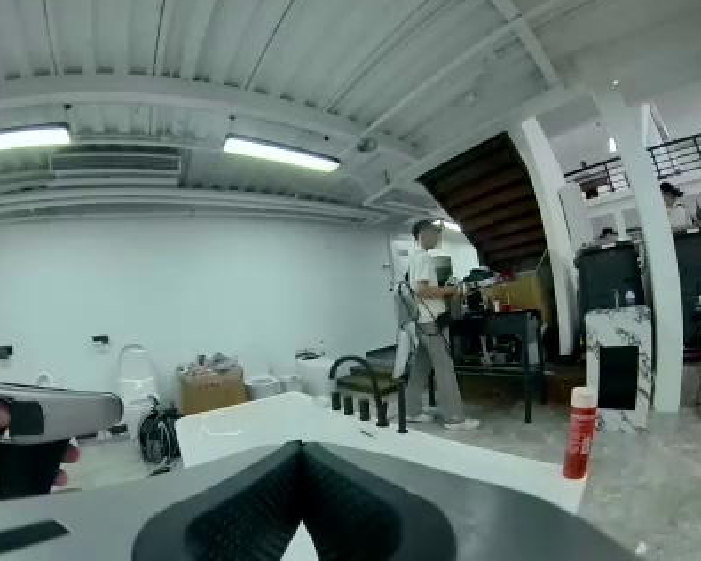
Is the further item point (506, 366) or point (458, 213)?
point (458, 213)

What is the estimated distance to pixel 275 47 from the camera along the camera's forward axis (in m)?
1.854

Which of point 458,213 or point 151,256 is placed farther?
point 458,213

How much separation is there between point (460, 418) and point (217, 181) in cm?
429.9

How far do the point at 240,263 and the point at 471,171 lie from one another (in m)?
3.820

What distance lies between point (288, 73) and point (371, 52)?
79.3cm

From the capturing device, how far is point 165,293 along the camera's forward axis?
308.2cm

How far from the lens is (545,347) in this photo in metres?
2.863

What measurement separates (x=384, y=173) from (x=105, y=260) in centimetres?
440.3

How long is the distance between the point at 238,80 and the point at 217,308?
2825 millimetres

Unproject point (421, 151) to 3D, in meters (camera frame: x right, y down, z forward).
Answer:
(1.074, -1.877, 3.825)

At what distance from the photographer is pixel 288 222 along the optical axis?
4.480 meters

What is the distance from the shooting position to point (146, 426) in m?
1.934

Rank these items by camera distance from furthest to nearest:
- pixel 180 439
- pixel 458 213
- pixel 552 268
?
pixel 458 213 → pixel 552 268 → pixel 180 439

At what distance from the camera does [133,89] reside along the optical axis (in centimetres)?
155.5

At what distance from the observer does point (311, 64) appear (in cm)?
214.2

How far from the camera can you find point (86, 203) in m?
2.322

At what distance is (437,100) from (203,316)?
160.16 inches

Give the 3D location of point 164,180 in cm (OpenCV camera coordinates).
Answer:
(-221.3, -127.3, 271.8)

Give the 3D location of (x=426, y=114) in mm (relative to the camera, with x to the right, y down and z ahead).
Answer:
(1004, -2066, 3144)

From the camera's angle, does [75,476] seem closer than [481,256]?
Yes

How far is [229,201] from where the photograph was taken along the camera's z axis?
3378 mm

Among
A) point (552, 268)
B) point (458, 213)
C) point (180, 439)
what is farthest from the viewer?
point (458, 213)
